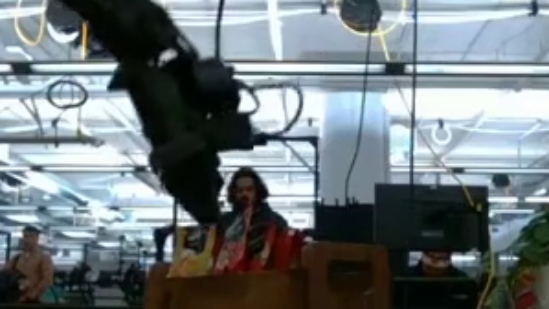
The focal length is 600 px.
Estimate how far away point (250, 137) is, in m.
0.653
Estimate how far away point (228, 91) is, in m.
0.723
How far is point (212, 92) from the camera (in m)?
0.705
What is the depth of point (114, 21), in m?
0.631
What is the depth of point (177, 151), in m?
0.578
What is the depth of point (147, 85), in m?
0.656
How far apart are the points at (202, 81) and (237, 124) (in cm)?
8.5
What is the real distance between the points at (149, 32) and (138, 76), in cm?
4.9
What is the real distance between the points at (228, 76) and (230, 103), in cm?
3.3
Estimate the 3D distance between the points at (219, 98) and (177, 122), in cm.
8.5
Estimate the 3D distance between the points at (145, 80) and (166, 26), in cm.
6.1
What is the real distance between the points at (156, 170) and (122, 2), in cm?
19.2
